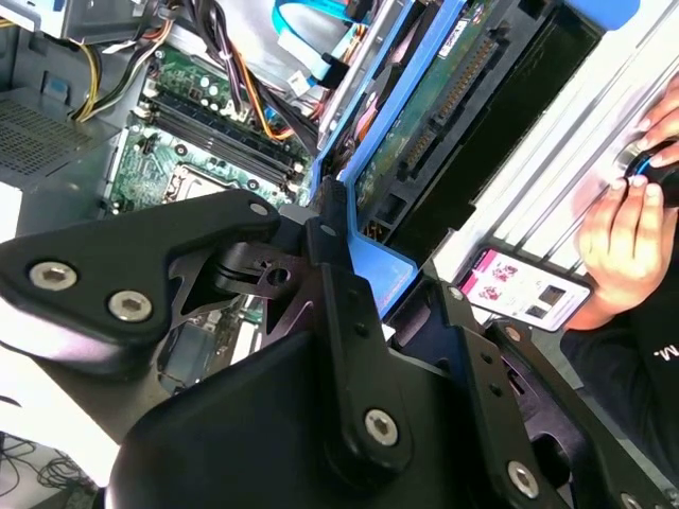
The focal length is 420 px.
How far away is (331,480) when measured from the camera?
6.2cm

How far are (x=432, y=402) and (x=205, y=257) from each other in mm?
59

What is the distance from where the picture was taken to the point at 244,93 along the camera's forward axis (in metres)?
0.342

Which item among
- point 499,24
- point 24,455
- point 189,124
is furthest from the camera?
point 24,455

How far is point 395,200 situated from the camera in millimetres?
135

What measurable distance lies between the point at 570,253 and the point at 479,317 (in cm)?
13.0

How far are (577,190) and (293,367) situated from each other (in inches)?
18.26

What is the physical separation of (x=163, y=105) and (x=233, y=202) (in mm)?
314

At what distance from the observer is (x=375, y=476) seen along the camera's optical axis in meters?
0.062

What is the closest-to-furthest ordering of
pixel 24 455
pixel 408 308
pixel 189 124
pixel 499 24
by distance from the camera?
pixel 499 24 → pixel 408 308 → pixel 189 124 → pixel 24 455

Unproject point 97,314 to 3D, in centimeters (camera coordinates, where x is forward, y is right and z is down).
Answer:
(6.5, -3.7, 1.0)

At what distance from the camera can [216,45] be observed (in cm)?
30.8

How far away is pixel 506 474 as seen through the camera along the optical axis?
69mm

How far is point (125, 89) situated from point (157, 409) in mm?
389

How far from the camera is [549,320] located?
522mm

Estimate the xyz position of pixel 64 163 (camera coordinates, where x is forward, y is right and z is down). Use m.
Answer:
(0.317, -0.209, -0.067)

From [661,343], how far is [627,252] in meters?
0.168

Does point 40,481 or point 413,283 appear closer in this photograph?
point 413,283

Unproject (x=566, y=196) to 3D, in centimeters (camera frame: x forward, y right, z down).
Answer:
(45.1, 24.6, -5.9)

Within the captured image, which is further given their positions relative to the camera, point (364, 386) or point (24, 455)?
point (24, 455)

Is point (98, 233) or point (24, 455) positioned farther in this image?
point (24, 455)

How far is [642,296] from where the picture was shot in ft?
1.574

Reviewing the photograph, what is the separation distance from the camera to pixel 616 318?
56.0 centimetres
